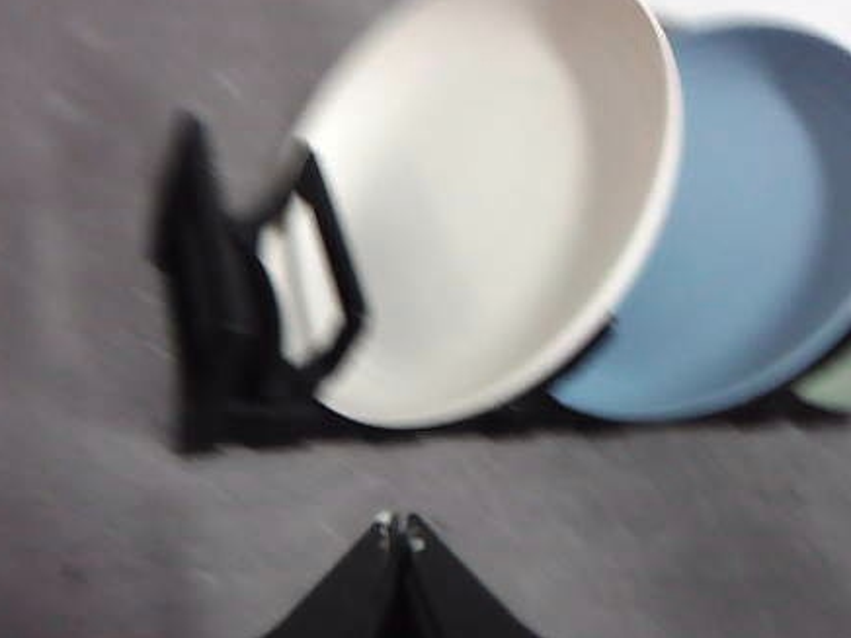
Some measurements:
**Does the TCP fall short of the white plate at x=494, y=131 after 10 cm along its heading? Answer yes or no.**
Yes

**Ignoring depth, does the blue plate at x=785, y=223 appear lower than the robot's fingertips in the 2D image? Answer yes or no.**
No

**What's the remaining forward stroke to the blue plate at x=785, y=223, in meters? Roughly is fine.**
0.28 m

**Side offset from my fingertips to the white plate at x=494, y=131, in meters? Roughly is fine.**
0.04 m to the right

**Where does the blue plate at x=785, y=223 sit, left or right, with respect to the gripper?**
Right

